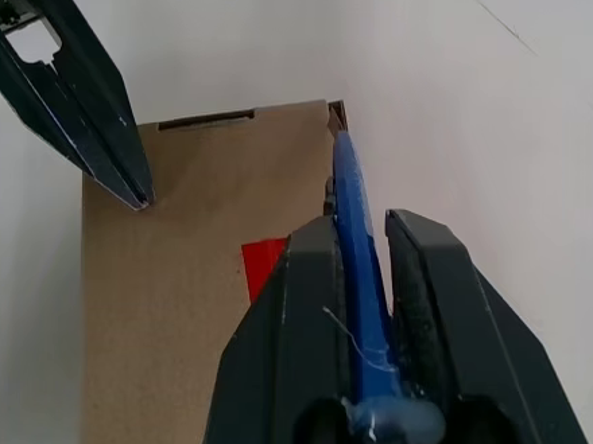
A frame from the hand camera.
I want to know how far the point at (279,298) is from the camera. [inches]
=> 2.8 inches.
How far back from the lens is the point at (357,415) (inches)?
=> 2.4 inches.
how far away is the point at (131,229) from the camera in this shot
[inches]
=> 6.9 inches.
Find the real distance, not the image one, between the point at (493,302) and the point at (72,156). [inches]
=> 5.3 inches.
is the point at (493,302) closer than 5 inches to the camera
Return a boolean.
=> True
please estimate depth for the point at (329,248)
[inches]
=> 3.1 inches.
